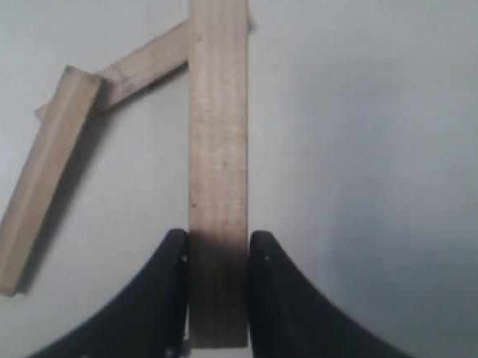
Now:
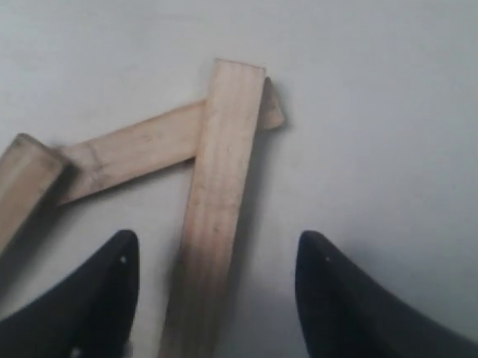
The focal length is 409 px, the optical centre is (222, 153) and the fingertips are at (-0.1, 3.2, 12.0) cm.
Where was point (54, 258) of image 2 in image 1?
[105, 157]
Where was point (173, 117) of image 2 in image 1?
[170, 33]
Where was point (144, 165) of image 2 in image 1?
[156, 73]
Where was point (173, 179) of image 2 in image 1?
[182, 77]
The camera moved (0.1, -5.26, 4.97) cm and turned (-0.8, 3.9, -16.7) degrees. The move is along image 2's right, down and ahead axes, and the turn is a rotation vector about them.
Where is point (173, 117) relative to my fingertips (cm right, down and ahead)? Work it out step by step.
Same point in image 1: (170, 33)
Lens distortion: small
Corrected for the turn = (170, 33) rotated by (0.8, -3.9, 16.7) degrees = (180, 12)
Shift in y = 12 − 117 = -105 px
Pixels from centre = 12 − 153 = -141 px
Depth = (focal length × move down − pixels from centre × move ahead) ÷ shift = (409 × (-5.26) − (-141) × 4.97) ÷ (-105) = (-2151.34 − (-700.77)) ÷ (-105) = -1450.57 ÷ (-105) = 13.8 cm
Right of the camera = (x − centre x) × depth ÷ focal length = (173 − 222) × 13.8 ÷ 409 = -1.7 cm
Down from the camera = (y − centre y) × depth ÷ focal length = (117 − 153) × 13.8 ÷ 409 = -1.2 cm
Offset = (right, down, depth) − fingertips = (-1.7, -1.2, 13.8) − (-0.1, 3.2, 12.0) = (-1.6, -4.4, 1.8) cm
Between the fingers? no
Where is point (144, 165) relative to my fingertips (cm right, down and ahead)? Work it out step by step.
Same point in image 1: (156, 73)
Lens distortion: small
Corrected for the turn = (156, 73) rotated by (0.8, -3.9, 16.7) degrees = (154, 46)
Shift in y = 46 − 165 = -119 px
Pixels from centre = 46 − 153 = -107 px
Depth = (focal length × move down − pixels from centre × move ahead) ÷ shift = (409 × (-5.26) − (-107) × 4.97) ÷ (-119) = (-2151.34 − (-531.79)) ÷ (-119) = -1619.55 ÷ (-119) = 13.6 cm
Right of the camera = (x − centre x) × depth ÷ focal length = (144 − 222) × 13.6 ÷ 409 = -2.6 cm
Down from the camera = (y − centre y) × depth ÷ focal length = (165 − 153) × 13.6 ÷ 409 = 0.4 cm
Offset = (right, down, depth) − fingertips = (-2.6, 0.4, 13.6) − (-0.1, 3.2, 12.0) = (-2.5, -2.8, 1.6) cm
Between the fingers? no
